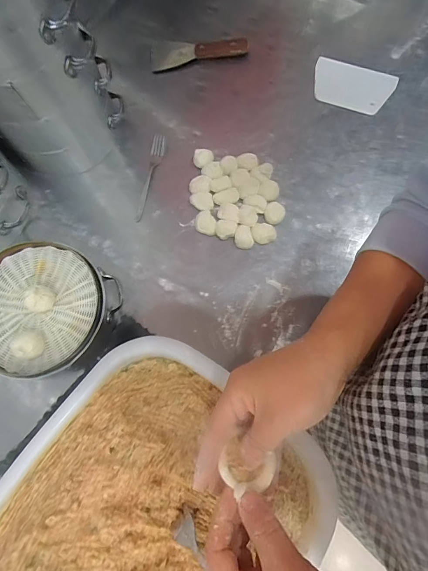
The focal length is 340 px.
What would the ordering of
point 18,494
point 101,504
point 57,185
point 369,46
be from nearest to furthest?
point 101,504
point 18,494
point 57,185
point 369,46

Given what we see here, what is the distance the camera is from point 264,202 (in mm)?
558

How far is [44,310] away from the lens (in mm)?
471

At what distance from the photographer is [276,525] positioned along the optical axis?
0.750 feet

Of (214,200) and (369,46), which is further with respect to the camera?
(369,46)

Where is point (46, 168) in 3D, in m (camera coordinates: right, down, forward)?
(-0.288, -0.201, 0.581)

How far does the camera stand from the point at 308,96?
0.632 meters

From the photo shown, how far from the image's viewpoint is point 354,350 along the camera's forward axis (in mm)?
260

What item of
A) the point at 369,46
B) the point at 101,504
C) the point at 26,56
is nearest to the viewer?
the point at 101,504

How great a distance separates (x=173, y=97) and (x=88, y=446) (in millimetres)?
592

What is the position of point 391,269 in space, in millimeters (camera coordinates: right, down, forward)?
(149, -13, 283)

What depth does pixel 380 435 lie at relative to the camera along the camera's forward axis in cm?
23.4

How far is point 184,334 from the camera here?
1.719ft

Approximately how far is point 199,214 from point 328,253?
22.1cm

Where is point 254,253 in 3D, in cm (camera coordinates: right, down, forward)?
(6.6, -5.3, 54.9)

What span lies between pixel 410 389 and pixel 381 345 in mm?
61

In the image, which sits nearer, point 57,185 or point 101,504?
point 101,504

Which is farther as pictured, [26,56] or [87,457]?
[26,56]

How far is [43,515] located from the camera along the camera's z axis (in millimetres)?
326

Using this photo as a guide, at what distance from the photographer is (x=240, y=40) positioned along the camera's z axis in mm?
655

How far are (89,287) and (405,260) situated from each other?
1.315ft

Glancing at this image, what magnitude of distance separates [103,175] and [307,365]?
1.984ft

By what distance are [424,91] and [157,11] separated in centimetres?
53.8
